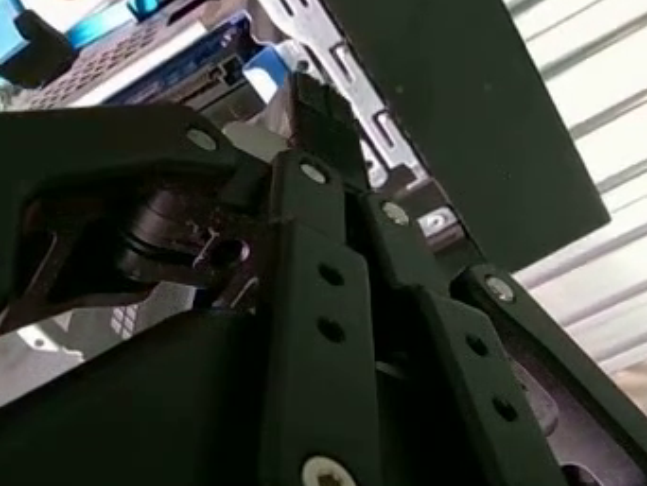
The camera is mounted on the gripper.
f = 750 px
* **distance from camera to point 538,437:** 9 cm
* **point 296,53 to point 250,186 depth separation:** 7 cm
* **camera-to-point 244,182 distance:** 12 cm
